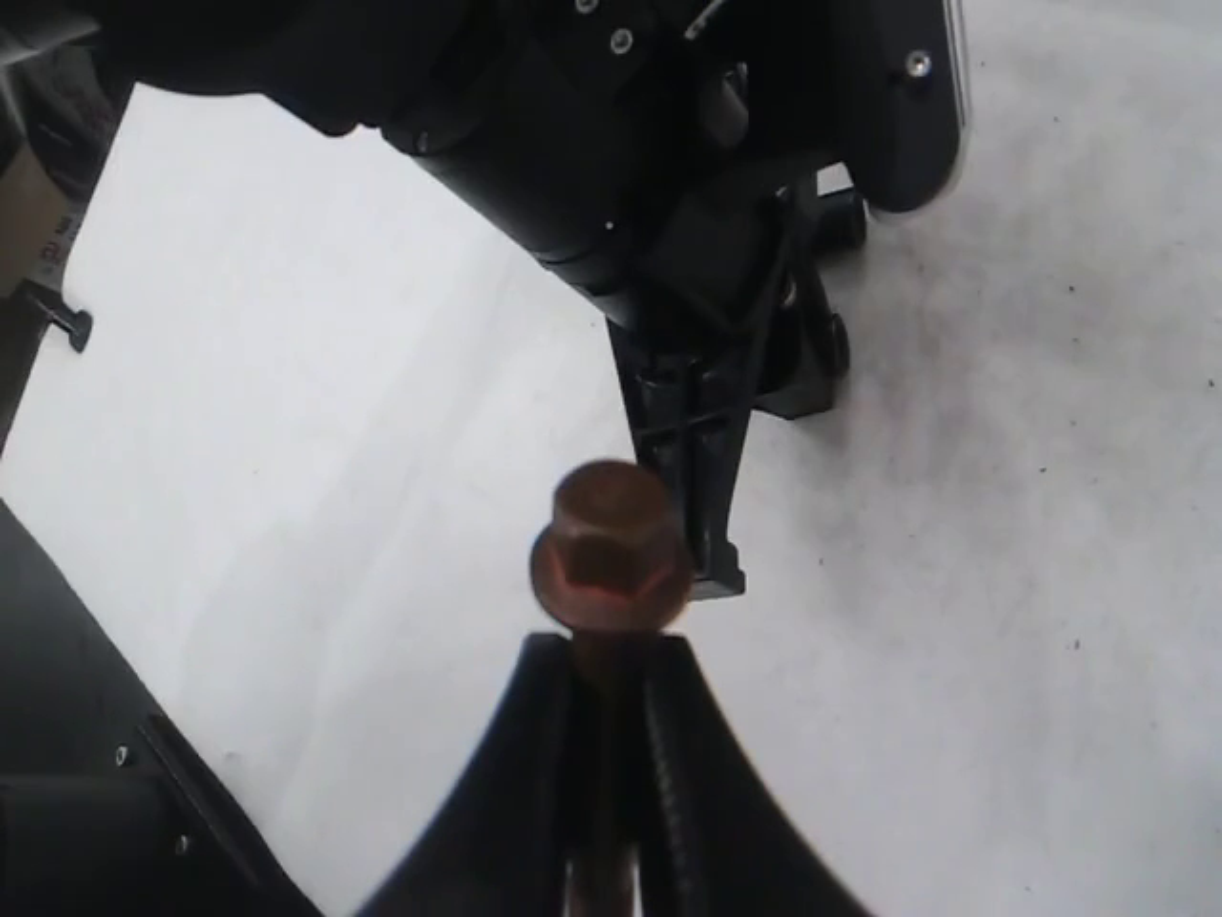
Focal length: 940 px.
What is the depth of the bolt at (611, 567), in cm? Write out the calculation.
Real size ≈ 1.8 cm
Opposite edges: (609, 635), (616, 461)
Apparent size = sqrt((616 - 609)^2 + (635 - 461)^2) = 174 px
Distance from the camera = focal length * real size / apparent size = 940 * 1.8 / 174 = 9.7 cm
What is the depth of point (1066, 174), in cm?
29.7
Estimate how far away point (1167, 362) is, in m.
0.272
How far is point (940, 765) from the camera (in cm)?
28.3
